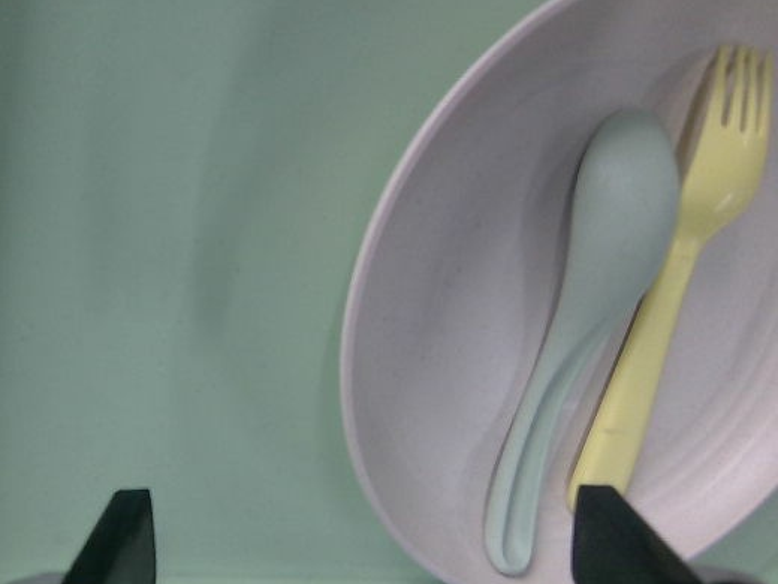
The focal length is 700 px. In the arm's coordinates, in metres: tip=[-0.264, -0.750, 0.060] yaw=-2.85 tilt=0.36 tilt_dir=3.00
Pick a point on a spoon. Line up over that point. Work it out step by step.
Spoon: pixel (626, 183)
Spot straight below the gripper: (301, 411)
Gap right in the picture ≈ 0.088 m
Gap up in the picture ≈ 0.061 m
Picture right, in the arm's axes = (cos(yaw), sin(yaw)) = (cos(-2.85), sin(-2.85)) = (-0.958, -0.287)
Picture up, in the arm's axes = (-sin(yaw), cos(yaw)) = (0.287, -0.958)
Move = gap right × picture right + gap up × picture up = 0.088 × (-0.958, -0.287) + 0.061 × (0.287, -0.958) = (-0.067, -0.084) m
Goal = tip + move = (-0.264, -0.750) + (-0.067, -0.084) = (-0.331, -0.834) m
Length of the move = √((-0.067)² + (-0.084)²) = 0.107 m
Lined up before moving (within 0.02 m)? 0.107 ≥ 0.02, so no
